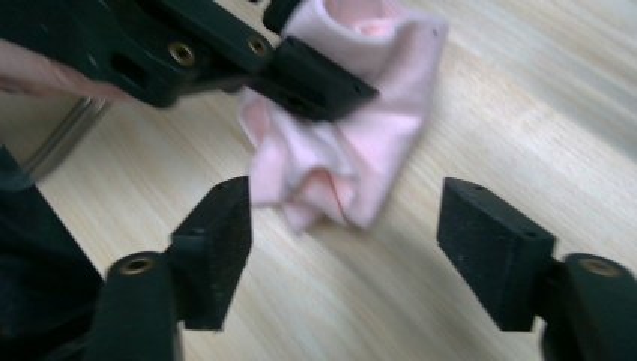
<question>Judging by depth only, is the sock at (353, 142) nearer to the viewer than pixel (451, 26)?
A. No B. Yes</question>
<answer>B. Yes</answer>
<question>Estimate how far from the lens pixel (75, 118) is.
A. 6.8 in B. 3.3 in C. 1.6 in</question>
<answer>A. 6.8 in</answer>
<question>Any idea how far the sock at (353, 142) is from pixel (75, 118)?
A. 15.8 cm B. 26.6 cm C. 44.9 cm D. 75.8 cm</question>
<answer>A. 15.8 cm</answer>
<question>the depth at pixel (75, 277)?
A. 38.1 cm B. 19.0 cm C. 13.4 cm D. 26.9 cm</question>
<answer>B. 19.0 cm</answer>
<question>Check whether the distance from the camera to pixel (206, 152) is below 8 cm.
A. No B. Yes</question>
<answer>A. No</answer>
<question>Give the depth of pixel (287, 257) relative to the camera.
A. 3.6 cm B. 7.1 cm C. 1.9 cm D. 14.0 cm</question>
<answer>D. 14.0 cm</answer>
